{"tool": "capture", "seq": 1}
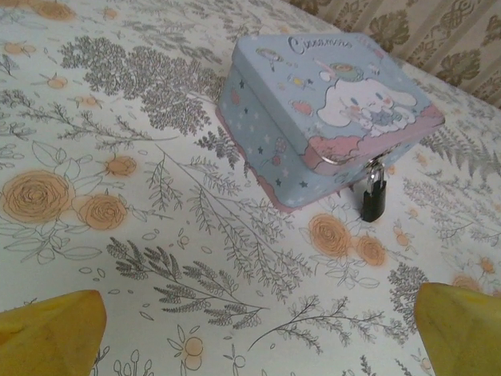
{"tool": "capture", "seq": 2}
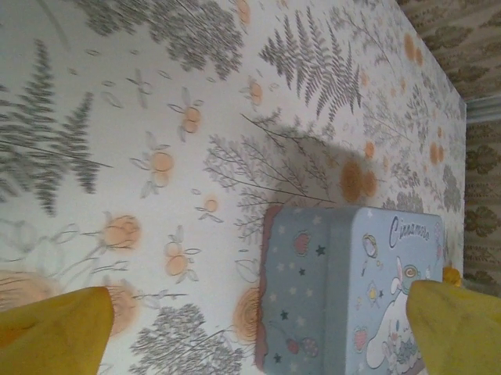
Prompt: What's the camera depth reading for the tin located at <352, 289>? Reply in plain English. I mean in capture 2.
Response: The depth is 0.174 metres.

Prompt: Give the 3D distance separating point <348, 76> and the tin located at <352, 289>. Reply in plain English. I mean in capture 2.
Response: Straight line: 0.236 metres.

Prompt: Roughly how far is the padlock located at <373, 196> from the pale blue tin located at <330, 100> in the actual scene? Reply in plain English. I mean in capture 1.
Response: Best guess: 0.094 metres.

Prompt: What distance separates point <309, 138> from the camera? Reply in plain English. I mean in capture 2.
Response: Its depth is about 0.272 metres.

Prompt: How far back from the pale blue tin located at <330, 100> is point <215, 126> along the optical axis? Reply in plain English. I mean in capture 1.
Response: Depth difference is 0.047 metres.

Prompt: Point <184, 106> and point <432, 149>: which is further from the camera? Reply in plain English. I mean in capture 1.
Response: Point <432, 149> is the farther one.

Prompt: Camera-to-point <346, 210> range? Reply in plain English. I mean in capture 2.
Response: Close to 0.185 metres.

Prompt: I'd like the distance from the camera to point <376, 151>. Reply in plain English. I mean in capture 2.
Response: 0.364 metres or so.

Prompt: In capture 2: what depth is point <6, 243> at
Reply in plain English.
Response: Estimated at 0.126 metres.

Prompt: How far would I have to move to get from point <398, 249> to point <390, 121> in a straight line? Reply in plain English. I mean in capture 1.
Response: It's about 0.116 metres.

